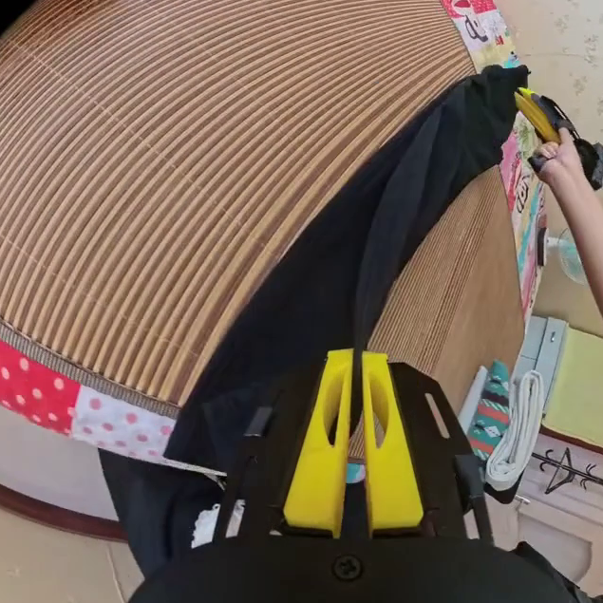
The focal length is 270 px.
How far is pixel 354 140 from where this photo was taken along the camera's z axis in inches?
10.19

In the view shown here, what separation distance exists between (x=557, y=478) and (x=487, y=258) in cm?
232.7

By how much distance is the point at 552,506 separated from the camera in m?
1.092

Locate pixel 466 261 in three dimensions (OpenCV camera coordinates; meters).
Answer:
(0.320, -0.093, 0.466)

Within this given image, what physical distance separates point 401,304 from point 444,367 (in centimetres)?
22.6

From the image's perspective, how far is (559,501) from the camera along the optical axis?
41.93 inches

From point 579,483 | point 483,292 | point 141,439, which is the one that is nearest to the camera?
point 141,439

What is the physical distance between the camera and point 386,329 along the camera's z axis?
348 mm

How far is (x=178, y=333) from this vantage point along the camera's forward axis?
0.201m

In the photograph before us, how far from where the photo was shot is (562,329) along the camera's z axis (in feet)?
4.831

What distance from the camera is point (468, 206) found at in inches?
17.40

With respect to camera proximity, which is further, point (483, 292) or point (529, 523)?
point (529, 523)

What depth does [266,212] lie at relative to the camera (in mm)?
228

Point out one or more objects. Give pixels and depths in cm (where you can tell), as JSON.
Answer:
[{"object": "mat", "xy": [185, 131]}, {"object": "pants", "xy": [375, 235]}, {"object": "quilt", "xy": [14, 378]}, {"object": "fan", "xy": [565, 254], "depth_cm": 92.8}]

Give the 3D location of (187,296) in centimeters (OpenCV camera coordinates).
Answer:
(-8.8, -0.6, 20.2)

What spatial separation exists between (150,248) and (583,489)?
294.3cm

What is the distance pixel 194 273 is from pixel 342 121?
0.208 m

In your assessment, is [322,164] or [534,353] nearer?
[322,164]
